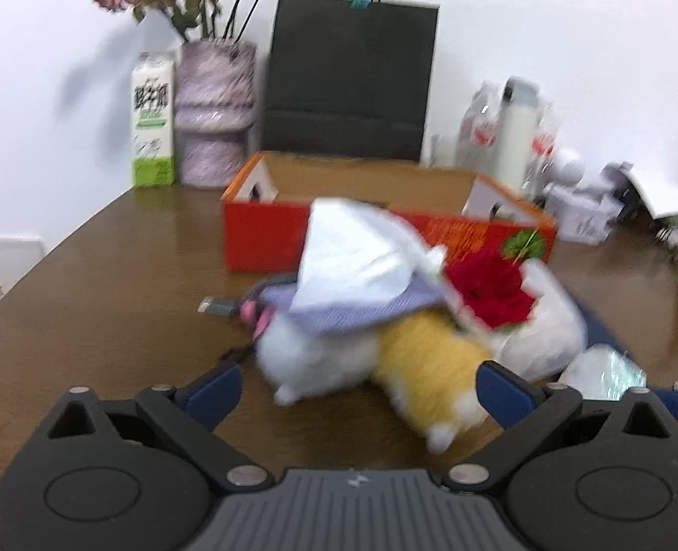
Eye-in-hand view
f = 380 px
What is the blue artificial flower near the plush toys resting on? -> The flower is red, not blue; it rests on something whitish.
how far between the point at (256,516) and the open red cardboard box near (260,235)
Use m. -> ~0.278 m
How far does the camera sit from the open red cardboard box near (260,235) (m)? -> ~0.312 m
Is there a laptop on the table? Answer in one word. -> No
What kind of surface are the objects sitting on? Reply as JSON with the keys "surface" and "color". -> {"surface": "table", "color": "brown"}
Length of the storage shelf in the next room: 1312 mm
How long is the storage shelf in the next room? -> The storage shelf in the next room is 1312 mm long.
